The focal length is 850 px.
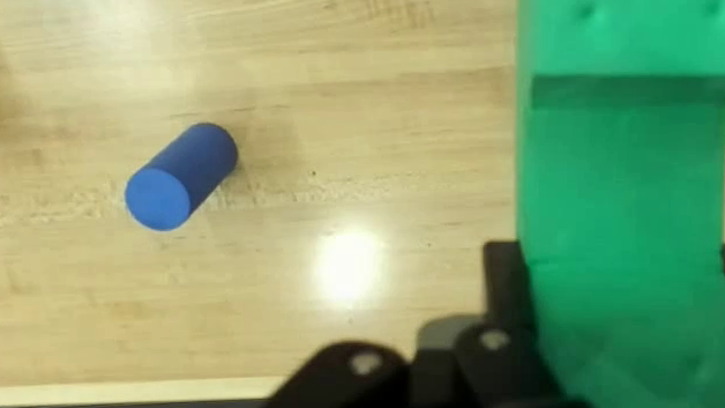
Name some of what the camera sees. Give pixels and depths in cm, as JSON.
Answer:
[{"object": "green arch block", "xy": [627, 162], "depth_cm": 14.8}]

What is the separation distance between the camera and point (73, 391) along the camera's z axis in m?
0.659

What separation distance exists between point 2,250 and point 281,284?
0.644ft

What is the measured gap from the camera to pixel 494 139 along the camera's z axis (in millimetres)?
513

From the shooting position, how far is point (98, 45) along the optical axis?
0.544 m

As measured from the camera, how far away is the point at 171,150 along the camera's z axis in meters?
0.508

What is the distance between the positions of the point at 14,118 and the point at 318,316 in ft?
0.766

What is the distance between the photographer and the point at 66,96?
56.3 cm

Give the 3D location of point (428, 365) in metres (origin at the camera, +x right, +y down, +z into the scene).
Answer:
(0.010, 0.024, 0.126)

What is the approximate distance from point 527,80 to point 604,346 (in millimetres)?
47

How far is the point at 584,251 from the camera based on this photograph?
5.96 inches

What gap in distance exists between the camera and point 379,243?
0.557 metres

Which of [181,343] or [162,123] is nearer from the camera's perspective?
[162,123]

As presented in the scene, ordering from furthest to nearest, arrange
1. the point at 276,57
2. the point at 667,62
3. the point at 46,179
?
the point at 46,179 > the point at 276,57 > the point at 667,62

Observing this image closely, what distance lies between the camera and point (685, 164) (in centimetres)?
14.6

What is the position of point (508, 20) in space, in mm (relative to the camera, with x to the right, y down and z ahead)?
(84, -106, 482)

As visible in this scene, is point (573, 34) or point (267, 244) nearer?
point (573, 34)

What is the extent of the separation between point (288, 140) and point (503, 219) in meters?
0.145
